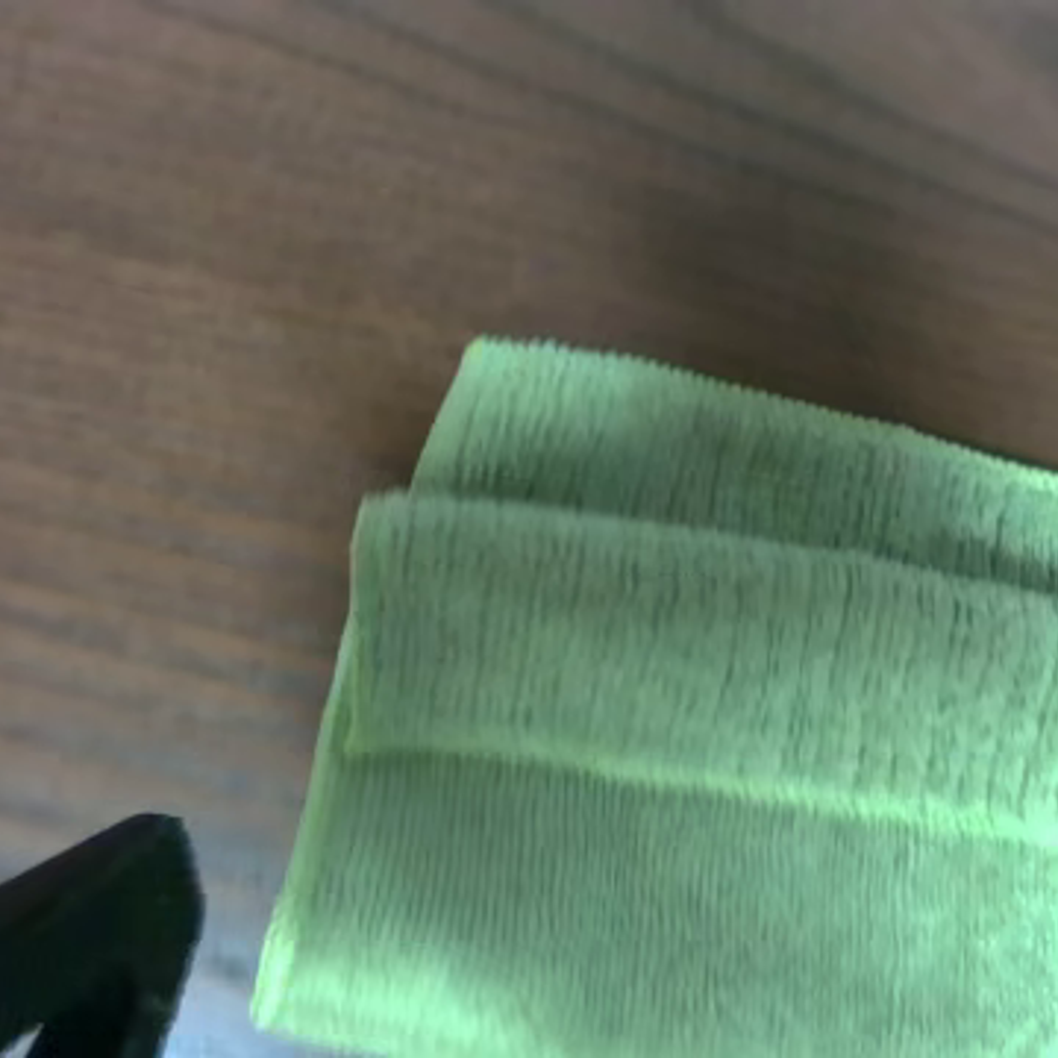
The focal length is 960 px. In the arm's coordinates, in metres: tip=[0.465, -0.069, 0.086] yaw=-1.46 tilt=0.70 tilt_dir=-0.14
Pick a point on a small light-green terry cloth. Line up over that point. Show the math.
Small light-green terry cloth: pixel (783, 671)
Spot straight below the gripper: (526, 806)
Gap right in the picture: about 0.050 m
Gap up in the picture: about 0.027 m
Picture right, in the arm's axes = (cos(yaw), sin(yaw)) = (cos(-1.46), sin(-1.46)) = (0.111, -0.994)
Picture up, in the arm's axes = (-sin(yaw), cos(yaw)) = (0.994, 0.111)
Move = gap right * picture right + gap up * picture up = 0.050 * (0.111, -0.994) + 0.027 * (0.994, 0.111) = (0.032, -0.047) m
Target = tip + move = (0.465, -0.069) + (0.032, -0.047) = (0.497, -0.116) m
Distance to move = sqrt(0.032^2 + (-0.047)^2) = 0.057 m
Lined up already (within 0.02 m)? 0.057 >= 0.02, so no
